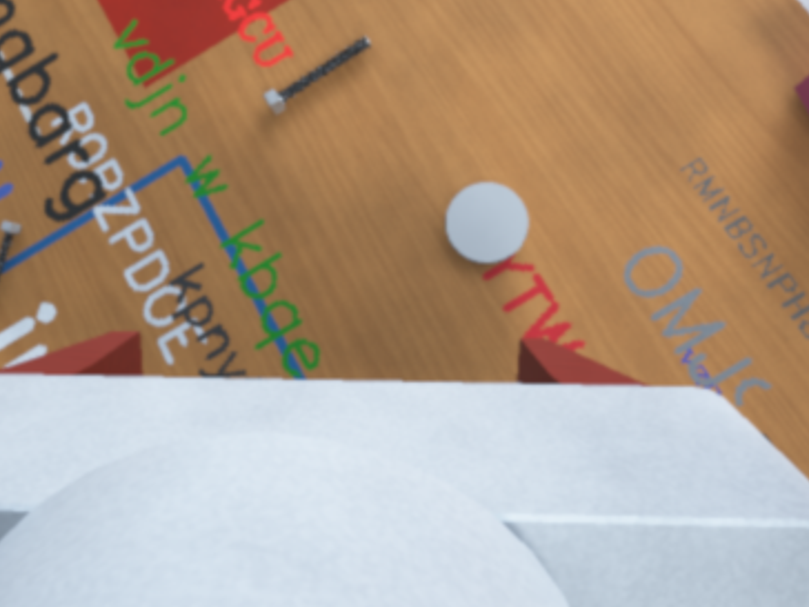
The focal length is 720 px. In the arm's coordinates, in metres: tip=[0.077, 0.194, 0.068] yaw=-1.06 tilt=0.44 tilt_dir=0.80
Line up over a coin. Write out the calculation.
Coin: pixel (487, 223)
Spot straight below the gripper: (344, 361)
Gap right in the picture ≈ 0.036 m
Gap up in the picture ≈ 0.036 m
Picture right, in the arm's axes = (cos(yaw), sin(yaw)) = (cos(-1.06), sin(-1.06)) = (0.489, -0.872)
Picture up, in the arm's axes = (-sin(yaw), cos(yaw)) = (0.872, 0.489)
Move = gap right * picture right + gap up * picture up = 0.036 * (0.489, -0.872) + 0.036 * (0.872, 0.489) = (0.049, -0.014) m
Goal = tip + move = (0.077, 0.194) + (0.049, -0.014) = (0.126, 0.180) m
Distance to move = sqrt(0.049^2 + (-0.014)^2) = 0.051 m
Lined up already (within 0.02 m)? 0.051 >= 0.02, so no
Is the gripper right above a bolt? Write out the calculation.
Bolt: pixel (312, 76)
Spot straight below the gripper: (344, 361)
Gap right in the picture ≈ -0.010 m
Gap up in the picture ≈ 0.076 m
Picture right, in the arm's axes = (cos(yaw), sin(yaw)) = (cos(-1.06), sin(-1.06)) = (0.489, -0.872)
Picture up, in the arm's axes = (-sin(yaw), cos(yaw)) = (0.872, 0.489)
Move = gap right * picture right + gap up * picture up = -0.010 * (0.489, -0.872) + 0.076 * (0.872, 0.489) = (0.061, 0.046) m
Goal = tip + move = (0.077, 0.194) + (0.061, 0.046) = (0.138, 0.240) m
Distance to move = sqrt(0.061^2 + 0.046^2) = 0.076 m
Lined up (within 0.02 m)? 0.076 >= 0.02, so no
